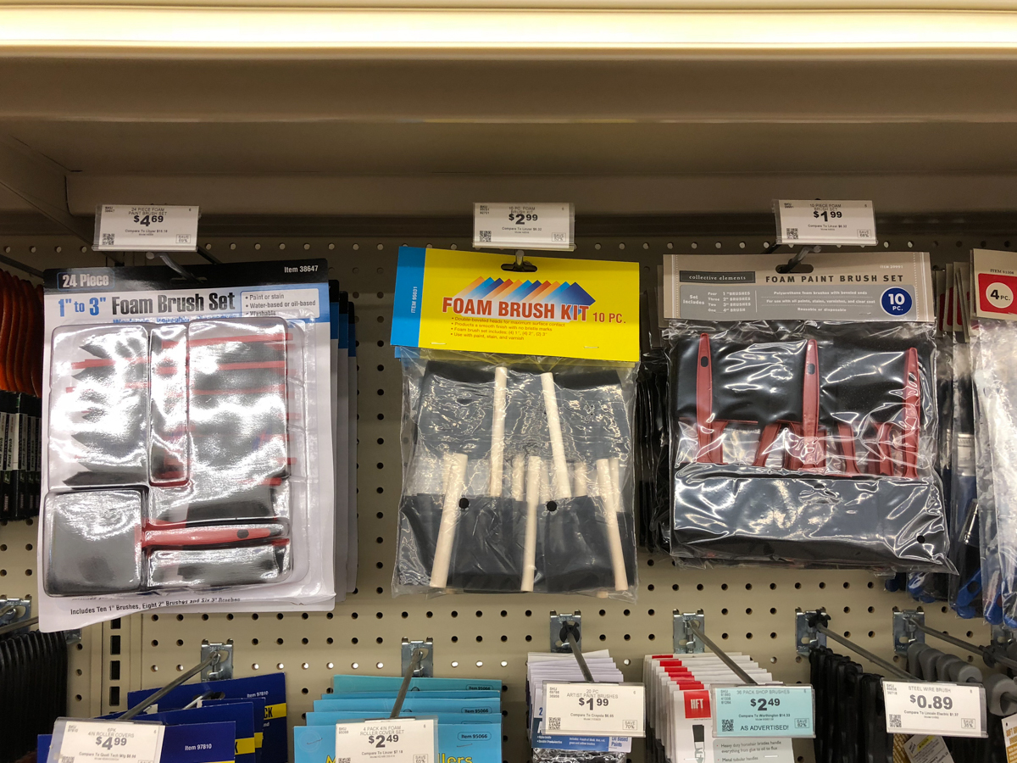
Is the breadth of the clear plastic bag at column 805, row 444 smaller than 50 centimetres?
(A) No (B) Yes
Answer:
B
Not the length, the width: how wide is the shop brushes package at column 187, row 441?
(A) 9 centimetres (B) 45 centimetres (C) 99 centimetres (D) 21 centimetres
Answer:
D
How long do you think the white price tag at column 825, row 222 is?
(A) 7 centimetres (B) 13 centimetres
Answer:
A
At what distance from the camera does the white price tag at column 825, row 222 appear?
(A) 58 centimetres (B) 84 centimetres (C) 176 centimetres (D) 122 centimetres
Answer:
A
